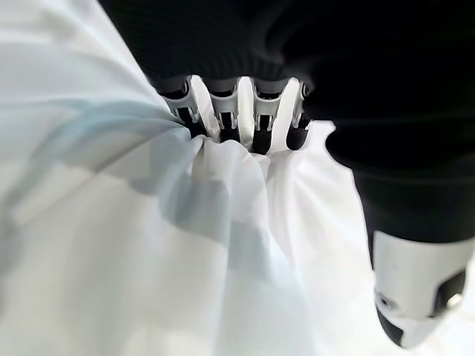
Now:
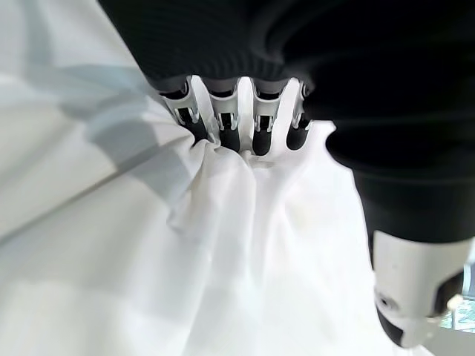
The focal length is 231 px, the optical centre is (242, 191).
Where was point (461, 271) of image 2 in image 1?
on the gripper
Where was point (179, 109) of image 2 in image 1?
on the gripper
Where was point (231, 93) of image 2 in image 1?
on the gripper
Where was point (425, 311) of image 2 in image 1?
on the gripper
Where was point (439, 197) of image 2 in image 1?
on the gripper
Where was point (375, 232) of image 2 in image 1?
on the gripper
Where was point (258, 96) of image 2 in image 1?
on the gripper
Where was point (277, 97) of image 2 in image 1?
on the gripper
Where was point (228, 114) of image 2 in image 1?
on the gripper
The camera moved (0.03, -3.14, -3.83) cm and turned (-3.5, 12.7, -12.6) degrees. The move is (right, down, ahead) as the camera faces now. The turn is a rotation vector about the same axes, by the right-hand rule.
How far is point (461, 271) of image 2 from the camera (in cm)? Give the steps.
In image 1: it moves with the camera, so can't triangulate
Depth ≈ 5.8 cm
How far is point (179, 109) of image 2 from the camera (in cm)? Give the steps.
In image 1: it moves with the camera, so can't triangulate
Depth ≈ 12.8 cm
